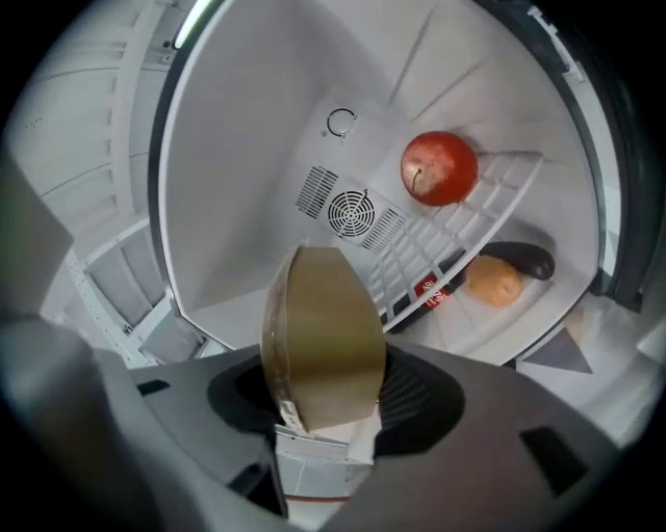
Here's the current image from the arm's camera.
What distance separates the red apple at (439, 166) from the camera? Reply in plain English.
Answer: 11.2 centimeters from the camera.
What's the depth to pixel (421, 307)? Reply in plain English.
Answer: About 29.1 centimeters from the camera.
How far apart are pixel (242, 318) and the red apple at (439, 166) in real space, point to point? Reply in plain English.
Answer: approx 31.2 centimeters
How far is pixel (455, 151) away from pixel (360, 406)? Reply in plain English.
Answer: Roughly 20.4 centimeters in a straight line.
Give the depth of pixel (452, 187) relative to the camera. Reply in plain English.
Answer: About 11.9 centimeters.
